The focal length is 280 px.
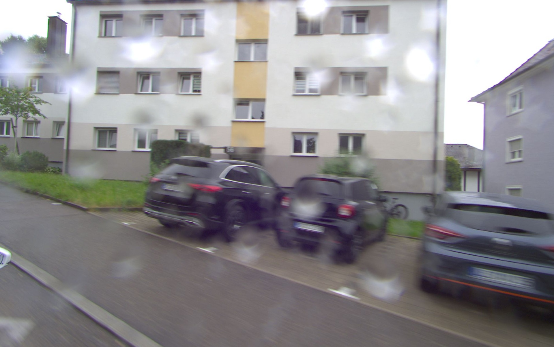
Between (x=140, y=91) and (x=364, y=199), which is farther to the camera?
(x=140, y=91)

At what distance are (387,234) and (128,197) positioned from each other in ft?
24.1

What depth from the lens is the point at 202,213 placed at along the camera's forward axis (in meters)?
5.13

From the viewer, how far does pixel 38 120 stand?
18.1m

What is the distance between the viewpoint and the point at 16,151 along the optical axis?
52.1 ft

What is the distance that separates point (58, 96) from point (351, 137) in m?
18.3

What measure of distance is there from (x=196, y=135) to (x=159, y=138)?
176cm

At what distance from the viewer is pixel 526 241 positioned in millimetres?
3231

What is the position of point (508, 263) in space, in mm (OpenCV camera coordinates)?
(2651, 910, 3284)

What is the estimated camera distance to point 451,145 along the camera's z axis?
38.8m

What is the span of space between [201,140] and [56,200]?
271 inches

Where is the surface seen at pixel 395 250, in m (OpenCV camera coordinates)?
(2.65, 1.50, 6.41)

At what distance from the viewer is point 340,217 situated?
5.02m

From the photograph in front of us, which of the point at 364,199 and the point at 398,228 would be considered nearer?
the point at 364,199

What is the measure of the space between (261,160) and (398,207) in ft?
21.5

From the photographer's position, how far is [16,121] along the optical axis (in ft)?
51.8

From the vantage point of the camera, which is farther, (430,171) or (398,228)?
(430,171)

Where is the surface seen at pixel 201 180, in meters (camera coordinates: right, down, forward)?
(-1.43, -0.02, 5.27)

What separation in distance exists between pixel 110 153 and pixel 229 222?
1153 centimetres

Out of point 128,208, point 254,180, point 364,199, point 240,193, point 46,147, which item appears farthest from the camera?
point 46,147

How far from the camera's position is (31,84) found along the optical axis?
62.4 ft

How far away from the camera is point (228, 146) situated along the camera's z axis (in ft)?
44.4

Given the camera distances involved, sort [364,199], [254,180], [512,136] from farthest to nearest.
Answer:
[512,136] → [254,180] → [364,199]
